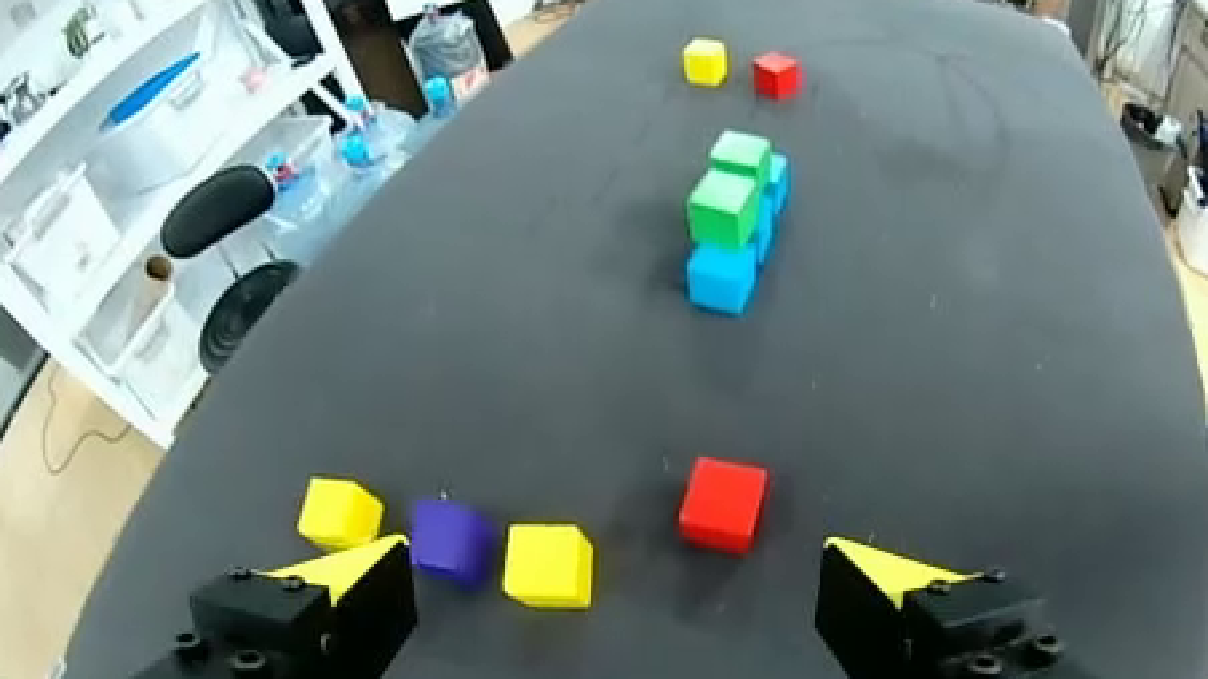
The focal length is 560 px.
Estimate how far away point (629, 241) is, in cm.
37.0
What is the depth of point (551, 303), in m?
0.35
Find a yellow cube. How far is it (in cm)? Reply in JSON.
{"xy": [549, 557], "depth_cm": 22.0}
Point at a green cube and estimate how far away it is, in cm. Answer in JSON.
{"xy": [728, 196], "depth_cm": 29.2}
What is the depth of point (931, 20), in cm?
54.1
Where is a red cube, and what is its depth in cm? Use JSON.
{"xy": [722, 501], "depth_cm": 22.3}
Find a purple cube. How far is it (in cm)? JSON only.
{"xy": [455, 541], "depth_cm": 23.0}
